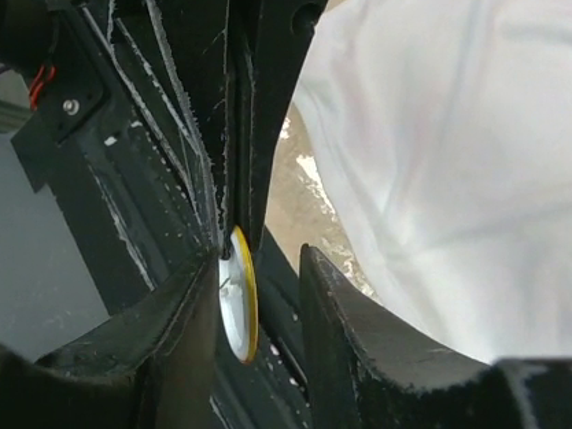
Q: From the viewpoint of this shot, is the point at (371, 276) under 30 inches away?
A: Yes.
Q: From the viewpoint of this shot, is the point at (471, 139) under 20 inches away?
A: Yes.
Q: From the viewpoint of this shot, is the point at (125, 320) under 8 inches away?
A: Yes.
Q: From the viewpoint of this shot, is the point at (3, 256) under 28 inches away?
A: Yes.
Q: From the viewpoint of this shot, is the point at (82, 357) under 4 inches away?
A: Yes.
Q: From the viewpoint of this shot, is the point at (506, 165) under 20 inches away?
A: Yes.
